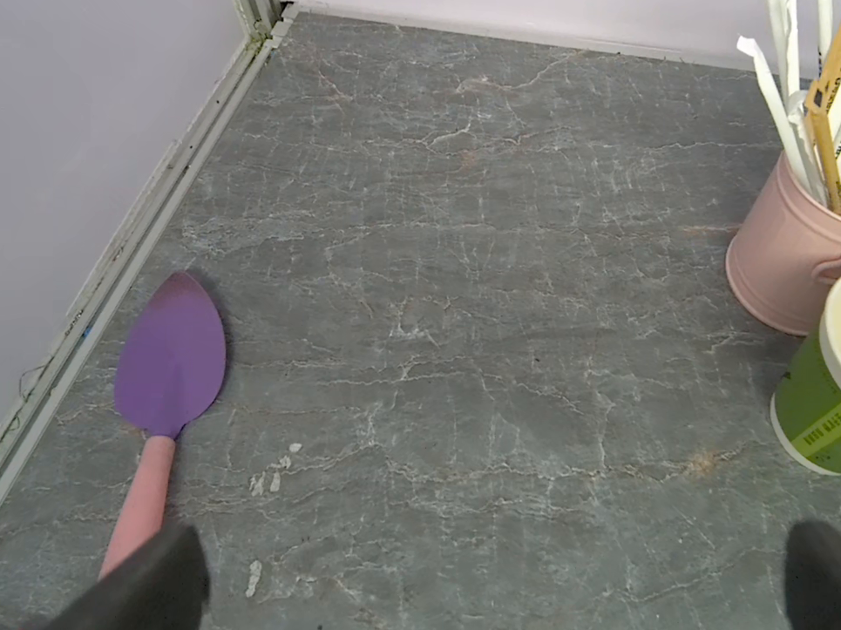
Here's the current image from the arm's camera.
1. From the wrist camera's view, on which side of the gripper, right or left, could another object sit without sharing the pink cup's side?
left
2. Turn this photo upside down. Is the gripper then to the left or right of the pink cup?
right
